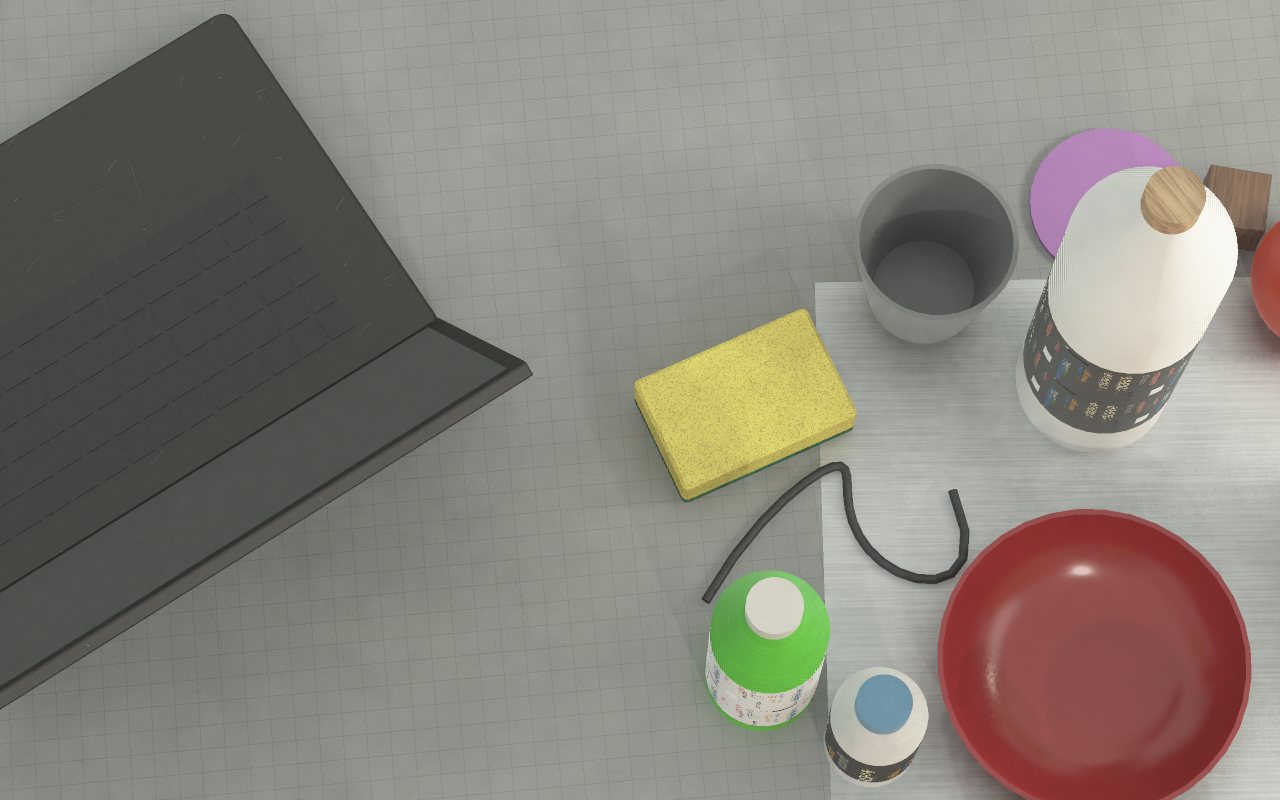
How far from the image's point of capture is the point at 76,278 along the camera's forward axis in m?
1.996

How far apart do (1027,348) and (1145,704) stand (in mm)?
209

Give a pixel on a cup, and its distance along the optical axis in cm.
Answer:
[934,250], 201.2 cm

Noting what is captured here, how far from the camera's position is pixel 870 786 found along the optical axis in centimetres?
192.5

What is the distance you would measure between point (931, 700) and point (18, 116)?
633 mm

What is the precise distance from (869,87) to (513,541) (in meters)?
0.345

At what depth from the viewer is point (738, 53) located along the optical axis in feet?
6.729

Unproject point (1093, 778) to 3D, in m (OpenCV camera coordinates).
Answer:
(0.251, 0.209, 1.918)

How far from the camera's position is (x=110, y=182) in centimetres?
201.2

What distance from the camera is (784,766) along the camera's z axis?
1.930 m

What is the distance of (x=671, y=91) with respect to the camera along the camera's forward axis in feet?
6.705

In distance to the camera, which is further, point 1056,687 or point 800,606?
point 1056,687

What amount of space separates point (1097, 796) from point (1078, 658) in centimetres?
8.3

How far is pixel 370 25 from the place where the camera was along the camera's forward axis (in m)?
2.054

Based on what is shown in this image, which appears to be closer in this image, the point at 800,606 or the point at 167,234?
the point at 800,606

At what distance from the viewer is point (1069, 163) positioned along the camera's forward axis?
202.8 cm

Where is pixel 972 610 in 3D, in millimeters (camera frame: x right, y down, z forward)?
(185, 117, 1933)
